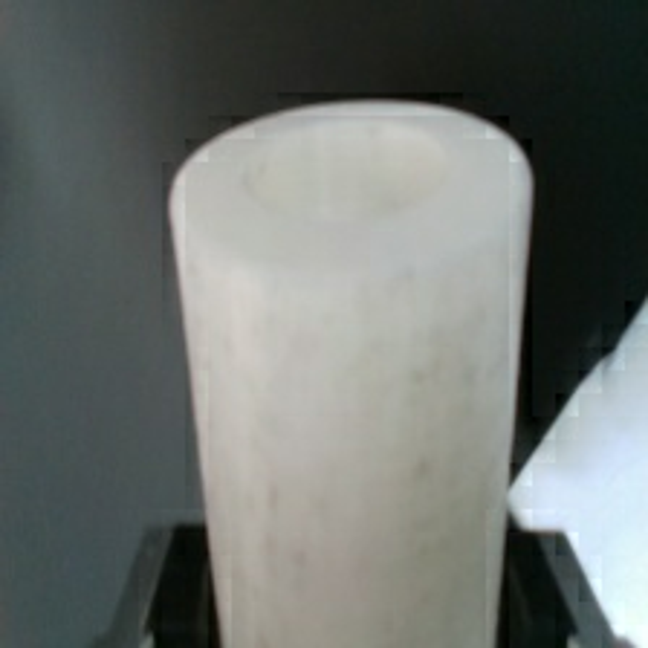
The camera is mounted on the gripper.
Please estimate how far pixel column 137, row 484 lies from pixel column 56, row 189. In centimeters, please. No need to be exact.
5 centimeters.
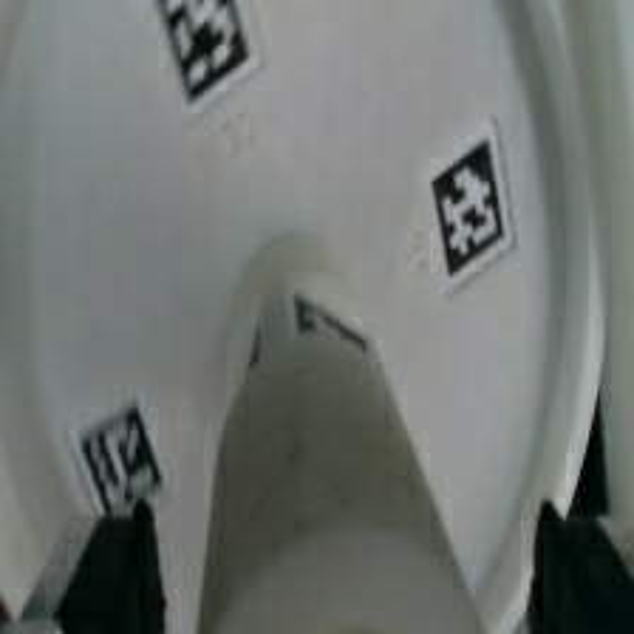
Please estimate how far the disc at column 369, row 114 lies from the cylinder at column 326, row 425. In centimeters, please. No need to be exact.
8 centimeters.
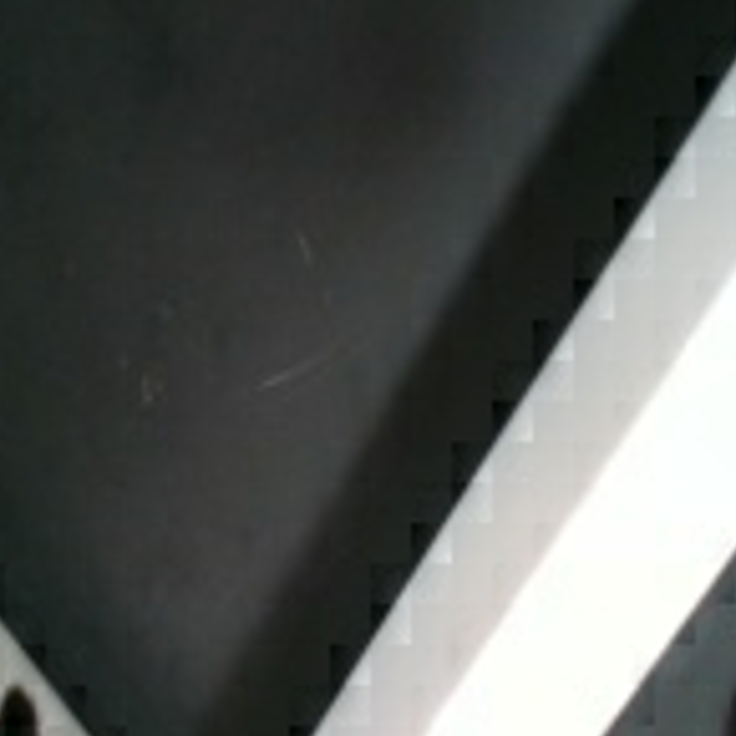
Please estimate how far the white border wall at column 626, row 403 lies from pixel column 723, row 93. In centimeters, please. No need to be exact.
4 centimeters.
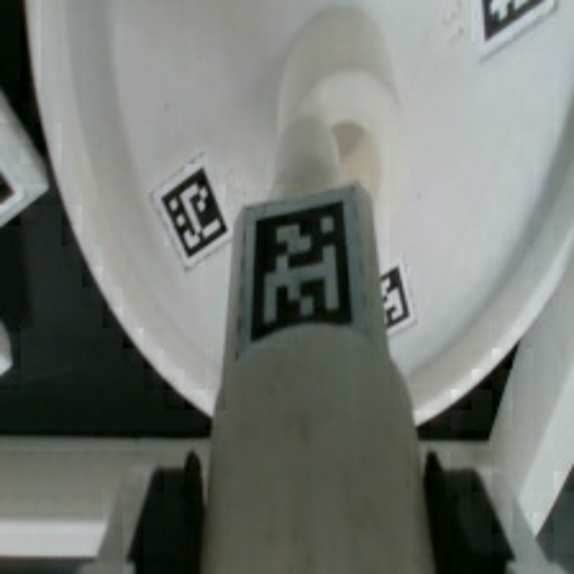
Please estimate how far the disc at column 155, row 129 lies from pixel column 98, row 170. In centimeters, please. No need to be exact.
2 centimeters.
